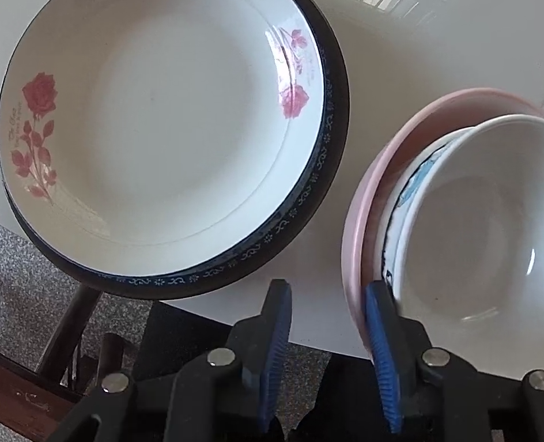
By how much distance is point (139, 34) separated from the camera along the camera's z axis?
16.5cm

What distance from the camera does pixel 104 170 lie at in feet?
0.549

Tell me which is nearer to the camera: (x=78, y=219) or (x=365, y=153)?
(x=78, y=219)

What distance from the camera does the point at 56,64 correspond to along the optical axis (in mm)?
152

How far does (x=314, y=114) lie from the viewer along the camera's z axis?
15.4 centimetres

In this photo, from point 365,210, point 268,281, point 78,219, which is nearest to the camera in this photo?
point 365,210

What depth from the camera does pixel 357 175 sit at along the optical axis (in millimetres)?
195

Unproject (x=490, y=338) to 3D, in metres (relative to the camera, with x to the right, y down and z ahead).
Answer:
(0.105, 0.061, 0.143)

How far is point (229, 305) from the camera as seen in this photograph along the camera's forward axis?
0.613ft

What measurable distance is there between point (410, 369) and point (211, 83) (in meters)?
0.158

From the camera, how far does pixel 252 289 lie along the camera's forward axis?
189mm

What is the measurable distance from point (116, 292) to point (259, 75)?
0.421ft

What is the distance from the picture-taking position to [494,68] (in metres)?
0.207

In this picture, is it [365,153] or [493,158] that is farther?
[365,153]

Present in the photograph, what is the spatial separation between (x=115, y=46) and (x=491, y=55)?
0.258 metres

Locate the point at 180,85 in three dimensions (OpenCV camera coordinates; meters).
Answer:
(-0.050, -0.069, 0.171)

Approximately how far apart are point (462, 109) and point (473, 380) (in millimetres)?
109

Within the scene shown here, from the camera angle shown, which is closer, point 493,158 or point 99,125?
point 493,158

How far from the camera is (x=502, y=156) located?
0.433ft

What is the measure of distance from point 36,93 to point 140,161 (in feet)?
0.242

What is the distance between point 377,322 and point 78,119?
172 millimetres

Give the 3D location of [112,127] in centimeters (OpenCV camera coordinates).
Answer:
(-8.5, -4.7, 16.8)

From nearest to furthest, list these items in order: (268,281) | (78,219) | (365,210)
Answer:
(365,210) < (78,219) < (268,281)
